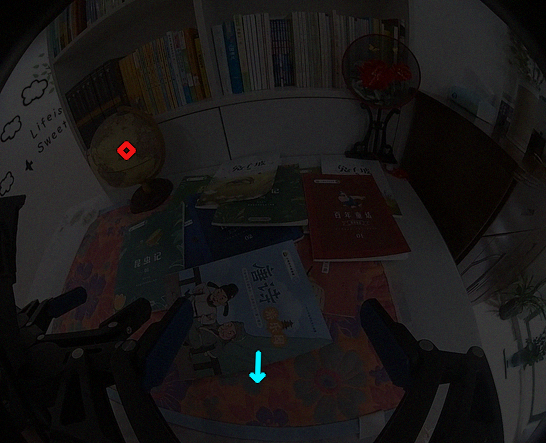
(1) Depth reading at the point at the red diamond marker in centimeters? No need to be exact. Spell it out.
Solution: Thirty centimetres.
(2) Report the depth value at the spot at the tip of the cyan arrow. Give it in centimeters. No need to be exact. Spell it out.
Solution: Twenty-one centimetres.
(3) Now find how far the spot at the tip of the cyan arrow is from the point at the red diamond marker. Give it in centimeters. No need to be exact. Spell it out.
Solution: Forty-four centimetres.
